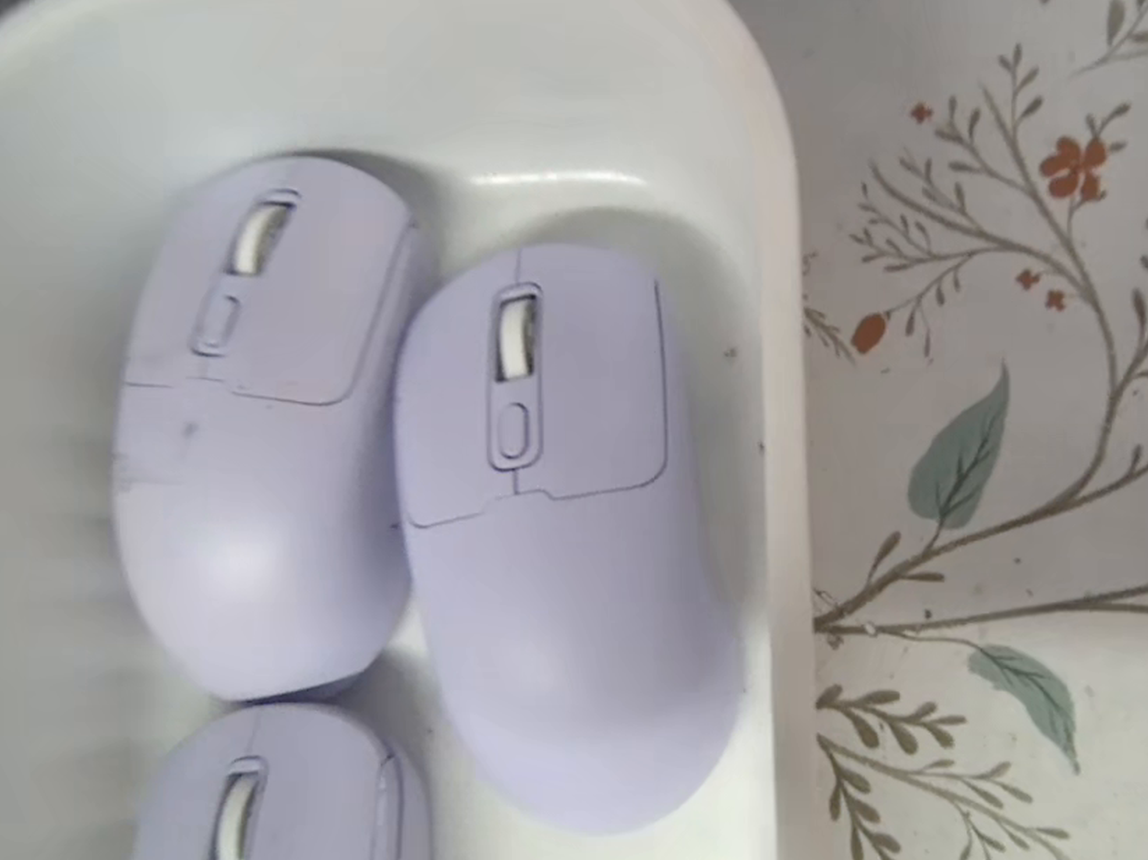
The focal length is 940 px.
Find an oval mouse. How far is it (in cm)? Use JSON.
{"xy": [257, 516], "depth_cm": 18.1}
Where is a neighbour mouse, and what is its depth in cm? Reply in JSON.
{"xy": [582, 626], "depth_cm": 17.3}
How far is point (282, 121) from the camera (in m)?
0.197
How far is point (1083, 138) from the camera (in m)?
0.192
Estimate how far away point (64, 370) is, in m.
0.203
